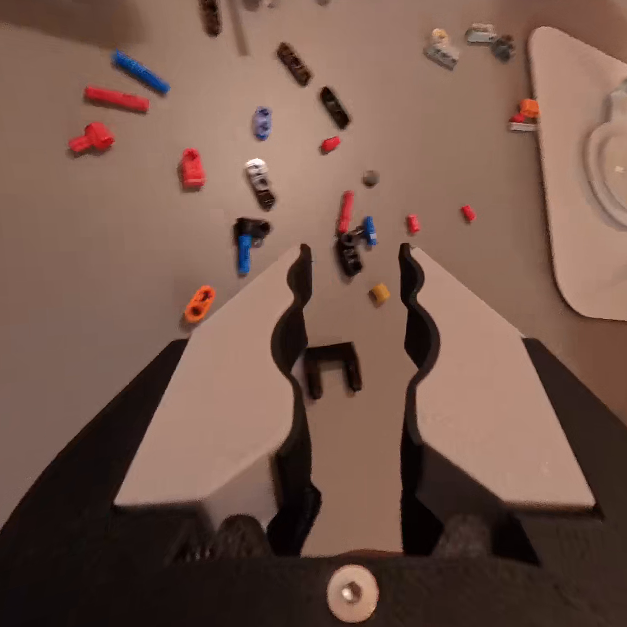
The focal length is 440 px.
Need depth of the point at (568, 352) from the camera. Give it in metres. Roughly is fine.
approx. 0.27 metres
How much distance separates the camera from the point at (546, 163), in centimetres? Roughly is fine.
approx. 28 centimetres
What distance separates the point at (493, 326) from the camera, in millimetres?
approx. 94 millimetres
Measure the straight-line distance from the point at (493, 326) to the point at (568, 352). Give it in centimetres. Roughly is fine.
approx. 21 centimetres
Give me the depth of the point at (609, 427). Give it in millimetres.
approx. 70 millimetres
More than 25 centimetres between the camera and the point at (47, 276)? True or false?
false
